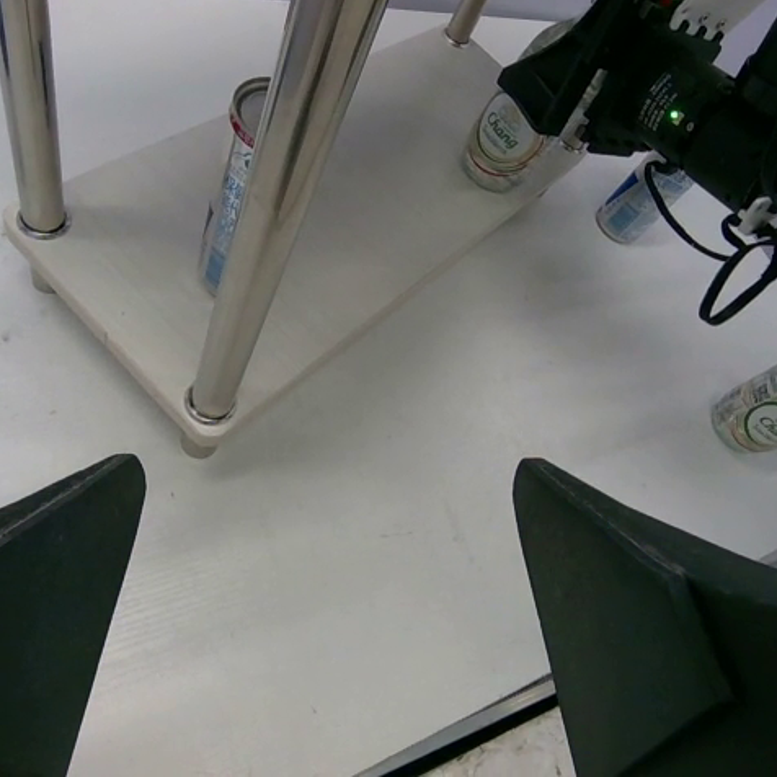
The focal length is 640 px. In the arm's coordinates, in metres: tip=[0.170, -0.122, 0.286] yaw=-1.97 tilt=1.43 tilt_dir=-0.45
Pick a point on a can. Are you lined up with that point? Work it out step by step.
Can: pixel (248, 100)
Where the gripper would land, going straight down: (192, 650)
Offset right in the picture ≈ -0.025 m (measured in the arm's xy plane; from this camera angle, the point appears right of the landing spot)
Offset up in the picture ≈ 0.225 m
Picture right, in the arm's axes = (cos(yaw), sin(yaw)) = (cos(-1.97), sin(-1.97)) = (-0.389, -0.921)
Picture up, in the arm's axes = (-sin(yaw), cos(yaw)) = (0.921, -0.389)
Move = offset right × picture right + offset up × picture up = -0.025 × (-0.389, -0.921) + 0.225 × (0.921, -0.389) = (0.217, -0.065) m
Target = tip + move = (0.170, -0.122) + (0.217, -0.065) = (0.387, -0.187) m
Distance to move = √(0.217² + (-0.065)²) = 0.227 m
Lined up (within 0.02 m)? 0.227 ≥ 0.02, so no
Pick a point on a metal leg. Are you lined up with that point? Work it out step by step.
Metal leg: pixel (20, 18)
Where the gripper would land, going straight down: (192, 650)
Offset right in the picture ≈ -0.126 m
Offset up in the picture ≈ 0.214 m
Picture right, in the arm's axes = (cos(yaw), sin(yaw)) = (cos(-1.97), sin(-1.97)) = (-0.389, -0.921)
Picture up, in the arm's axes = (-sin(yaw), cos(yaw)) = (0.921, -0.389)
Move = offset right × picture right + offset up × picture up = -0.126 × (-0.389, -0.921) + 0.214 × (0.921, -0.389) = (0.246, 0.033) m
Target = tip + move = (0.170, -0.122) + (0.246, 0.033) = (0.416, -0.089) m
Distance to move = √(0.246² + 0.033²) = 0.248 m
Lined up (within 0.02 m)? 0.248 ≥ 0.02, so no
